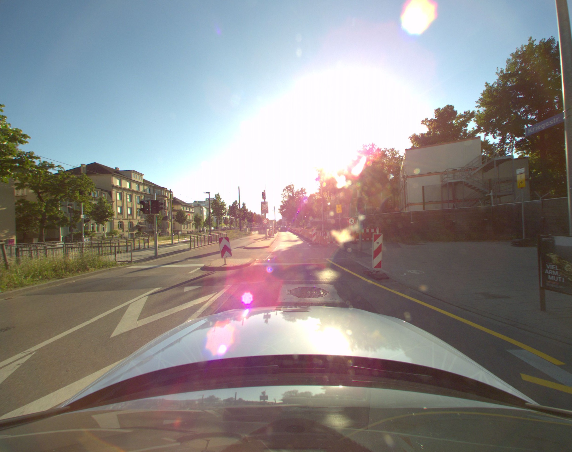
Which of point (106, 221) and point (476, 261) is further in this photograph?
point (106, 221)

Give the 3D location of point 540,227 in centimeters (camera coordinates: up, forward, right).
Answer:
(-12, 1034, 1213)

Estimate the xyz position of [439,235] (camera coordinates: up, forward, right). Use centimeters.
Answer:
(-70, 1443, 1009)

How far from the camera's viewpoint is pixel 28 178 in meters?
6.83

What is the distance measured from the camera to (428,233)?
46.1 ft

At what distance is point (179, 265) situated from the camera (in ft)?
29.4

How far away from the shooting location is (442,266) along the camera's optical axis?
23.0 feet

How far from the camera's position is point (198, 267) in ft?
27.1

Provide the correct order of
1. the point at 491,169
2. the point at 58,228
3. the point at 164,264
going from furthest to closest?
the point at 58,228 → the point at 491,169 → the point at 164,264

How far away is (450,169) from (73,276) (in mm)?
26987

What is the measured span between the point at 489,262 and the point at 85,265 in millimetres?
14428

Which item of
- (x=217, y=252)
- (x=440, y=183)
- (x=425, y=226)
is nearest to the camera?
(x=217, y=252)

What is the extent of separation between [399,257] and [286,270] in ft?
16.8

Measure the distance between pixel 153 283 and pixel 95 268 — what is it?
420cm

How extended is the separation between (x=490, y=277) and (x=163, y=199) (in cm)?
8263

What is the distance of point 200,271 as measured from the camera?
7.64 metres

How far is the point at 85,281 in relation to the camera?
6479 mm

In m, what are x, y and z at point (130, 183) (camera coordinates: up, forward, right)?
(11.44, 59.69, -44.45)

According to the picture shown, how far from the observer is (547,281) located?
3.45 metres

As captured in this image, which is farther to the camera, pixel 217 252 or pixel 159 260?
pixel 217 252

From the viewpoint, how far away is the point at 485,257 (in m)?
7.96

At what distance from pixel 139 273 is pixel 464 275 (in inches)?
401
